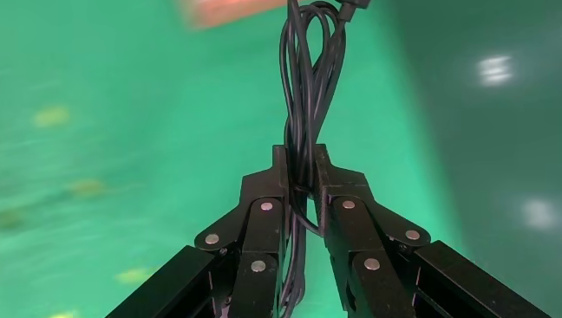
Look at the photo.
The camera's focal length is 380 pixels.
Measured from the camera, the spot at pixel [107, 36] is 306 millimeters away.
The spot at pixel [60, 77] appears at a camera distance of 289 millimeters.
Measured from the camera, the farther of the spot at pixel [441, 263] and the spot at pixel [507, 17] is the spot at pixel [507, 17].
The distance from the camera to the spot at pixel [147, 106] is 318 millimeters.
The distance from the camera to the spot at pixel [501, 208] is 427 millimeters.
The depth of the spot at pixel [173, 34] is 330 millimeters.
The straight-line distance between the spot at pixel [501, 208] and the spot at pixel [147, 106] is 391 millimeters.
Measured in 3D, the distance from the spot at pixel [173, 34] to the spot at pixel [441, 263] is 306 millimeters.
